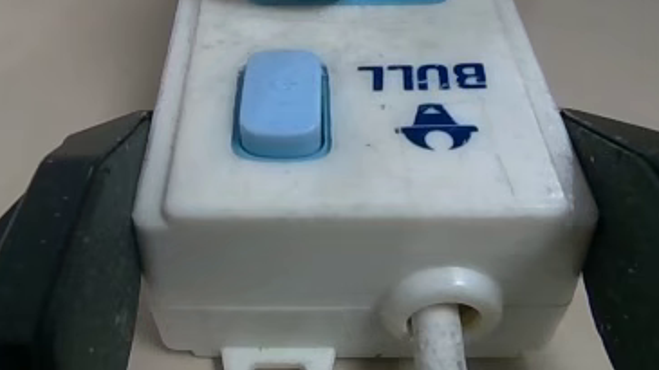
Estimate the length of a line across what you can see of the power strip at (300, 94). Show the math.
True span ≈ 6.0 cm
Edges: (150, 138), (523, 30)
Apparent span = √((523 - 150)² + (138 - 30)²) = 388 px
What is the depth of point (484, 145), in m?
0.09
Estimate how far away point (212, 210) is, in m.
0.09
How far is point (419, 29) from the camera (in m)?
0.11
